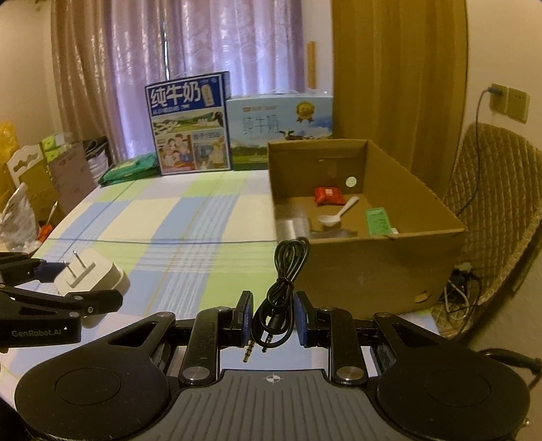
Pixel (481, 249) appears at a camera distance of 0.581 metres.
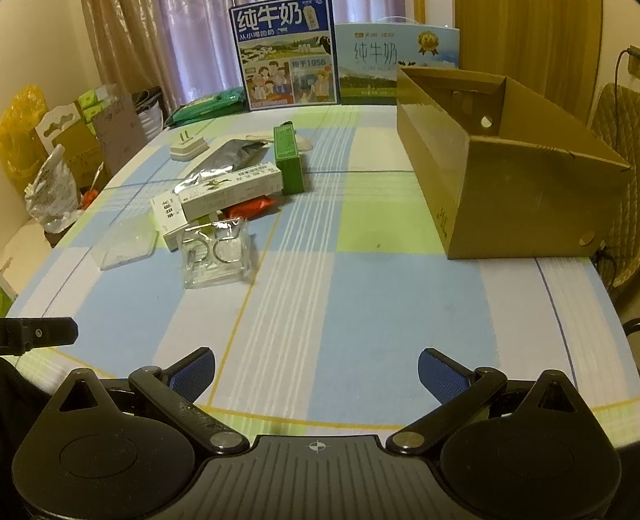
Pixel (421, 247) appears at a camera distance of 0.309 metres.
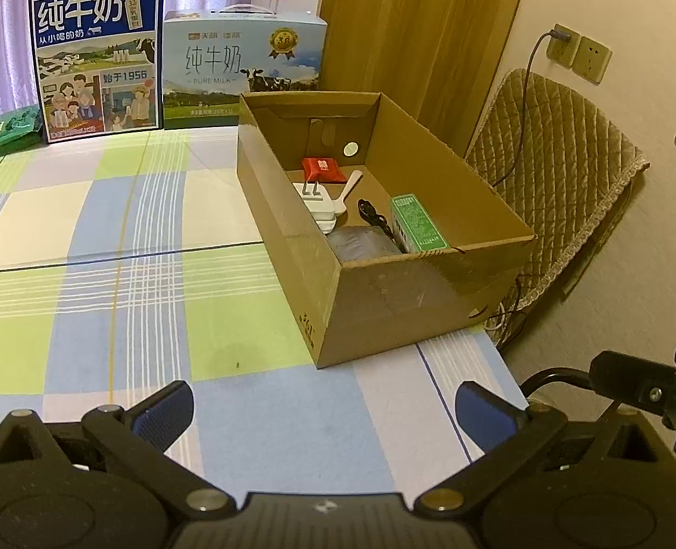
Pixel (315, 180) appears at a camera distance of 0.564 metres.
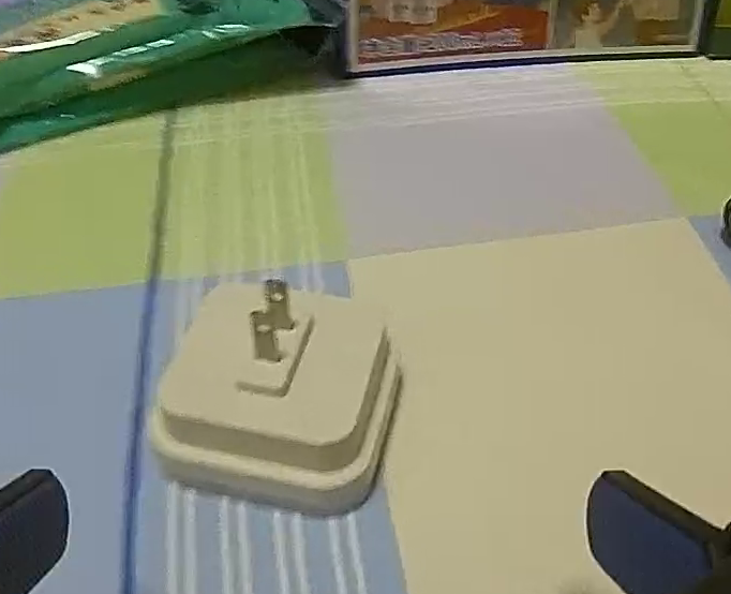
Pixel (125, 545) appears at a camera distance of 0.202 metres.
